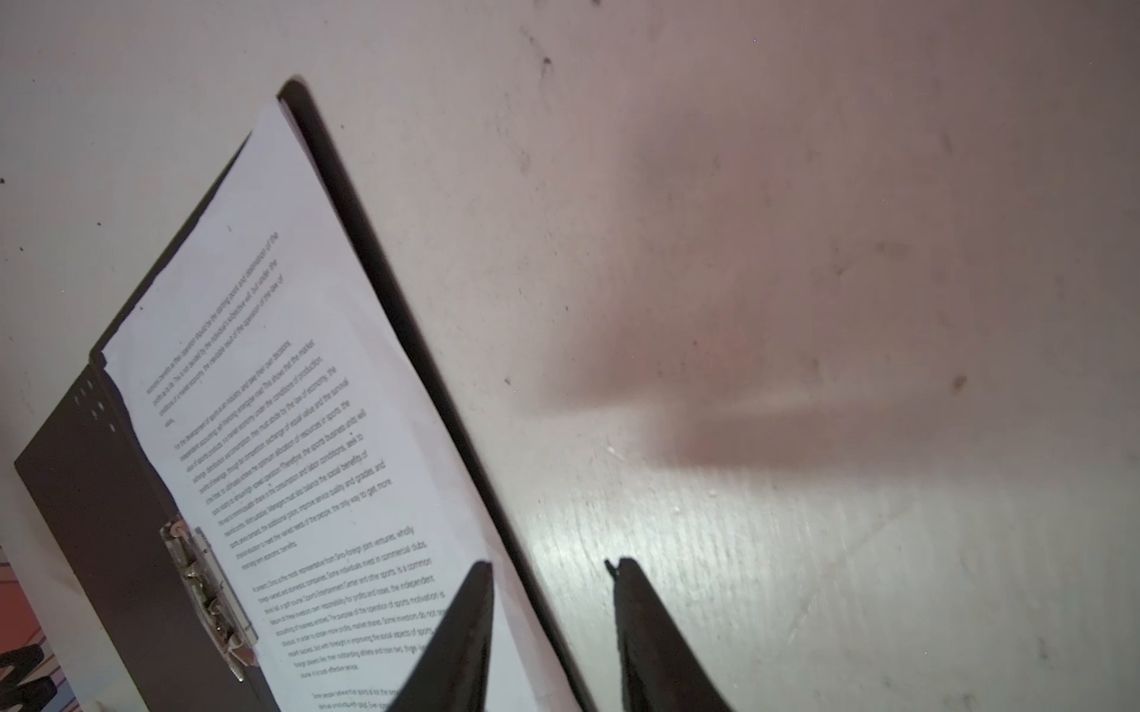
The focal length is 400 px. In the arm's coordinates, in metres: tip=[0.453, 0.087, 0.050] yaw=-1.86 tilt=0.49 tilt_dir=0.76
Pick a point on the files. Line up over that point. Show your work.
Files: at (295, 432)
Going straight down, the gripper lands at: (592, 503)
Gap right in the image: about -0.138 m
Gap up in the image: about -0.002 m
Image right, in the arm's axes = (cos(yaw), sin(yaw)) = (cos(-1.86), sin(-1.86)) = (-0.285, -0.958)
Image up, in the arm's axes = (-sin(yaw), cos(yaw)) = (0.958, -0.285)
Move = gap right * image right + gap up * image up = -0.138 * (-0.285, -0.958) + (-0.002) * (0.958, -0.285) = (0.037, 0.133) m
Target = tip + move = (0.453, 0.087) + (0.037, 0.133) = (0.490, 0.220) m
Length of the move = sqrt(0.037^2 + 0.133^2) = 0.138 m
Lined up before moving (within 0.02 m)? 0.138 >= 0.02, so no
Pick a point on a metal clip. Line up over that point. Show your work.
Metal clip: at (209, 604)
Going straight down, the gripper lands at: (592, 503)
Gap right in the image: about -0.255 m
Gap up in the image: about -0.133 m
Image right, in the arm's axes = (cos(yaw), sin(yaw)) = (cos(-1.86), sin(-1.86)) = (-0.285, -0.958)
Image up, in the arm's axes = (-sin(yaw), cos(yaw)) = (0.958, -0.285)
Move = gap right * image right + gap up * image up = -0.255 * (-0.285, -0.958) + (-0.133) * (0.958, -0.285) = (-0.055, 0.282) m
Target = tip + move = (0.453, 0.087) + (-0.055, 0.282) = (0.398, 0.369) m
Length of the move = sqrt((-0.055)^2 + 0.282^2) = 0.287 m
Lined up before moving (within 0.02 m)? 0.287 >= 0.02, so no
